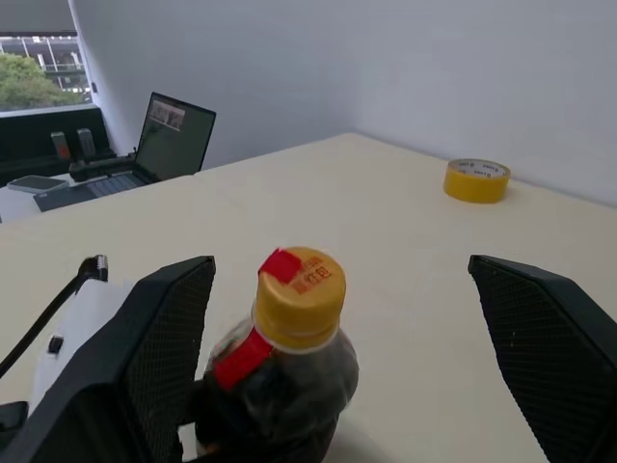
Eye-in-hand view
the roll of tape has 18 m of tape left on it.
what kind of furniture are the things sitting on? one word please table
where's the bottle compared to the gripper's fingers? the bottle is between the two black gripper fingers.
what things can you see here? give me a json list ["bottle", "roll of tape", "laptop", "table", "window", "wall", "gripper fingers"]
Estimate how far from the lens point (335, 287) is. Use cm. 12.3 centimeters
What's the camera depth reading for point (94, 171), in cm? 91.1 centimeters
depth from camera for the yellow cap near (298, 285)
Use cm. 12.2 centimeters
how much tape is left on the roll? there's 18 m of tape left on the roll.
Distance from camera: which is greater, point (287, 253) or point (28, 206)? Point (28, 206)
